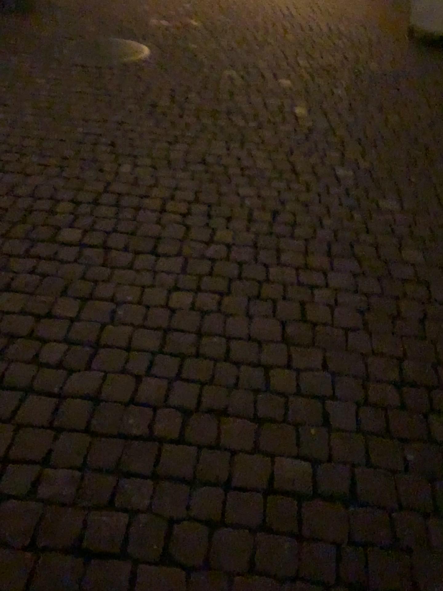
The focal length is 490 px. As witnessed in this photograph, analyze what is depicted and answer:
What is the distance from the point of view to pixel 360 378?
5.32 feet

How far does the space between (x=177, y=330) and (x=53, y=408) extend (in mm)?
486

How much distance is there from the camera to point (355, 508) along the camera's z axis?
1.27 metres

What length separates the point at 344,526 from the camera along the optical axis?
123 cm

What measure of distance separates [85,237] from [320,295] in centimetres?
101

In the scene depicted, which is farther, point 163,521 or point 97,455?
point 97,455

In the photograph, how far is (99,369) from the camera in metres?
1.58

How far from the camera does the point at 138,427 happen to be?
4.70 feet

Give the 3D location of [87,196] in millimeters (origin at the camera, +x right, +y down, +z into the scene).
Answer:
(-629, -439, 2330)

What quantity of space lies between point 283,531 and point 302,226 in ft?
4.39

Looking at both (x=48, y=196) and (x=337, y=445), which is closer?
(x=337, y=445)

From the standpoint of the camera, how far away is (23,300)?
5.95 ft

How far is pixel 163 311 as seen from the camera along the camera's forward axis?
70.4 inches

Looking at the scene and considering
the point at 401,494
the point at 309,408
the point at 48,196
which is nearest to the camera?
the point at 401,494

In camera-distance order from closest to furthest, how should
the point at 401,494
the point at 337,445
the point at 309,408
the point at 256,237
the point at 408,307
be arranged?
1. the point at 401,494
2. the point at 337,445
3. the point at 309,408
4. the point at 408,307
5. the point at 256,237

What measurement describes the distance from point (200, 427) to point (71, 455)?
37 centimetres

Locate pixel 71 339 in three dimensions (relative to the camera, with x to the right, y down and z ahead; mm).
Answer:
(-506, 170, 1671)

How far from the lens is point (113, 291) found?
6.08ft

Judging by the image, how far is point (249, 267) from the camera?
1960mm

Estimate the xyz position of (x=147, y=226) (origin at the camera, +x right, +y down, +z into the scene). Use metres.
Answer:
(-0.32, -0.28, 2.16)

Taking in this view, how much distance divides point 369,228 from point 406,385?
33.8 inches

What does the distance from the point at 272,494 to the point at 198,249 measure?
1.06m

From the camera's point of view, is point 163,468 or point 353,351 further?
point 353,351
